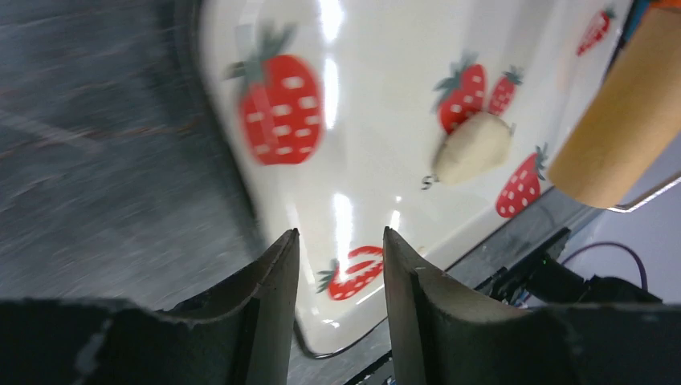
the barrel at column 623, row 136 to the dough at column 474, row 148 straight line: 3.3 inches
the barrel at column 623, row 136 camera distance: 6.7 inches
the dough at column 474, row 148 z-depth: 9.3 inches
camera range to point column 59, row 370: 1.2 inches
point column 41, row 246 camera range: 4.8 inches
